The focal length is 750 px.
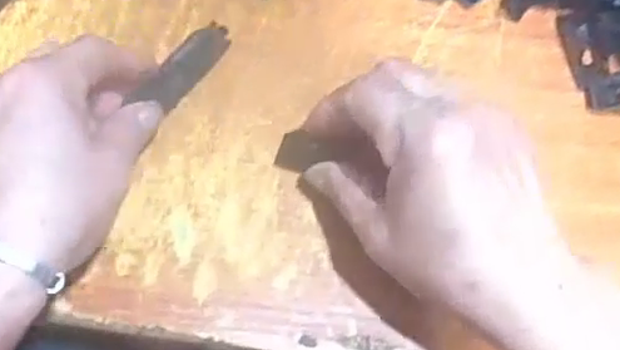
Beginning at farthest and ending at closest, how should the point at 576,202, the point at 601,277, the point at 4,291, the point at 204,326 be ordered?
the point at 576,202 > the point at 204,326 > the point at 601,277 > the point at 4,291

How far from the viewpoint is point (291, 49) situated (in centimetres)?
41.2

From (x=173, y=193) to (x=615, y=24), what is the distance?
25.0 cm

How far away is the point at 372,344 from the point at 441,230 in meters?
0.09

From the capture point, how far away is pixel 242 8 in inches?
16.41

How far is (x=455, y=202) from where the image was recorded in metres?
0.30

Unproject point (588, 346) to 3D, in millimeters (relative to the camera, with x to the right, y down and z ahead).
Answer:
(103, 65, 297)

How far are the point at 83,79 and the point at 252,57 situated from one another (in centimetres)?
11.6

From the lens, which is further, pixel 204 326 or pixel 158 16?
pixel 158 16

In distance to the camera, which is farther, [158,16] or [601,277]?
[158,16]

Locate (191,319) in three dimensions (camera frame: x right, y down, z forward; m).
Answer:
(-0.057, 0.069, 0.355)

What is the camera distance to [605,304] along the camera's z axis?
30.8cm

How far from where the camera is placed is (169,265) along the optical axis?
1.189 feet

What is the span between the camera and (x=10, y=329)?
0.877 feet

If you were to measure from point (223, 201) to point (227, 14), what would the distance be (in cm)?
10.7

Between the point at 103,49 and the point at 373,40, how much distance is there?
0.15 meters

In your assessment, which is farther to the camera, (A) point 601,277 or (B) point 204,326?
(B) point 204,326

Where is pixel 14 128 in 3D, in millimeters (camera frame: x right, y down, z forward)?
(-118, -19, 289)

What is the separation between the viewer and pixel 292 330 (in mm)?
360

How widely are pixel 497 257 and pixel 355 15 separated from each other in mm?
180

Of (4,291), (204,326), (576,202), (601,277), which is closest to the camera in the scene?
(4,291)

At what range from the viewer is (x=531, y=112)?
1.358 ft

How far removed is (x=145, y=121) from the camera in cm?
35.1
